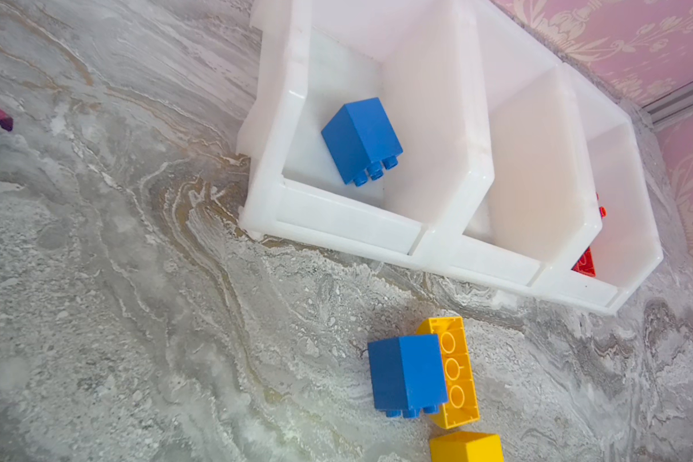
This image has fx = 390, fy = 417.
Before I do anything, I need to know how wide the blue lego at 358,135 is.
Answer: 4.3 cm.
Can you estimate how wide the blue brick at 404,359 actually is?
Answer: 4.3 cm.
